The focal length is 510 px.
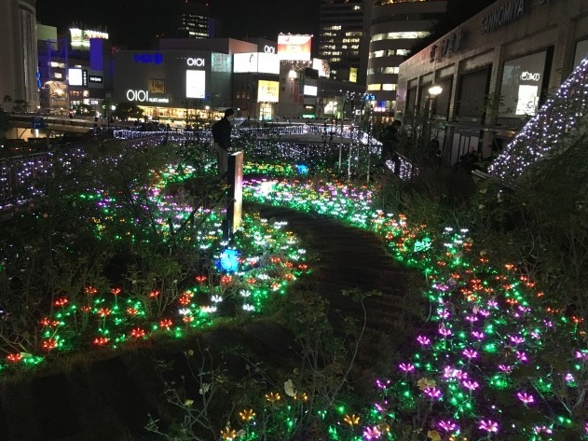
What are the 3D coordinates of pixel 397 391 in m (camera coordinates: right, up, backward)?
(0.78, -1.29, -3.87)

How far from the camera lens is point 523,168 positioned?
744 centimetres

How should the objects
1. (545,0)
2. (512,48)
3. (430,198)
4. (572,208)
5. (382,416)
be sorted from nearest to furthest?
(382,416) < (572,208) < (430,198) < (545,0) < (512,48)

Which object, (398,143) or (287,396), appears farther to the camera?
(398,143)

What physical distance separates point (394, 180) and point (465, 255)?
4.76 meters

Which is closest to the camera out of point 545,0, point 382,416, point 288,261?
point 382,416

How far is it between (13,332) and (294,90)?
78.7m

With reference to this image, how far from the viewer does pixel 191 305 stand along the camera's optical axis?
519 centimetres

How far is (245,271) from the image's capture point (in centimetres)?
608

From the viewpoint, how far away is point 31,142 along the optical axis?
55.3ft

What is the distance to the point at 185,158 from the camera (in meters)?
8.89

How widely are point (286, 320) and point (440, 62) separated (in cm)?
2659

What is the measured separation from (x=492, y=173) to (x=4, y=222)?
7.36m

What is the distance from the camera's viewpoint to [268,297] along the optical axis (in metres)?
5.55

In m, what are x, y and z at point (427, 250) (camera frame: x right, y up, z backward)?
(1.69, -0.38, -6.50)

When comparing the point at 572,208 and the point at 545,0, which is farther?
the point at 545,0

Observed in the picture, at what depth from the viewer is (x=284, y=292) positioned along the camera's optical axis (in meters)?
5.67

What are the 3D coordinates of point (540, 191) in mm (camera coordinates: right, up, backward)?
(1898, 222, -3956)

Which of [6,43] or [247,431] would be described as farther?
[6,43]

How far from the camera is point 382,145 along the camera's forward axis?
14597 mm

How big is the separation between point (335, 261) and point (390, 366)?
3122 millimetres

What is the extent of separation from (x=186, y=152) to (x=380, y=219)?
4.07m

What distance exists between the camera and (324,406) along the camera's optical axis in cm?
323
